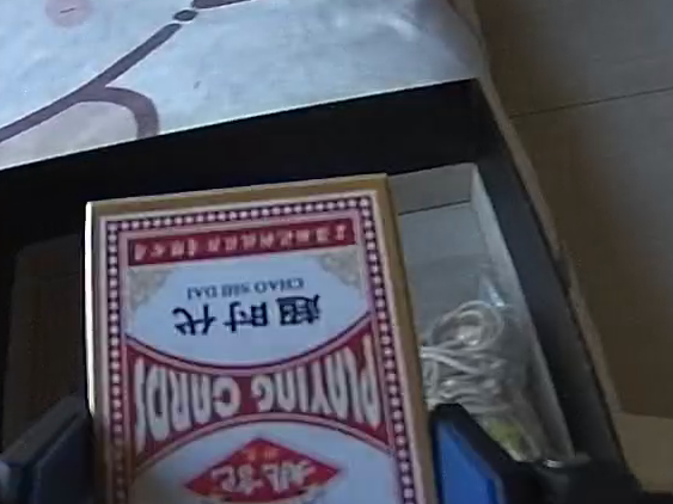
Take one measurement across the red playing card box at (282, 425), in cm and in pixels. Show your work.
True span ≈ 4.9 cm
Edges: (97, 444), (423, 411)
Apparent span = √((423 - 97)² + (444 - 411)²) = 328 px
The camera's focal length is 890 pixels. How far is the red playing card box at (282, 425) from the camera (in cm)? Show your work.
Depth = focal length × true span / apparent span = 890 × 4.9 / 328 = 13.3 cm
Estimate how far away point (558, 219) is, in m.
0.569
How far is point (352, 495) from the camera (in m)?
0.124
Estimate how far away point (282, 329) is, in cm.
13.8
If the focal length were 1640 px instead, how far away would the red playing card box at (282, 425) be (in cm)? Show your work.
Depth = focal length × true span / apparent span = 1640 × 4.9 / 328 = 24.5 cm
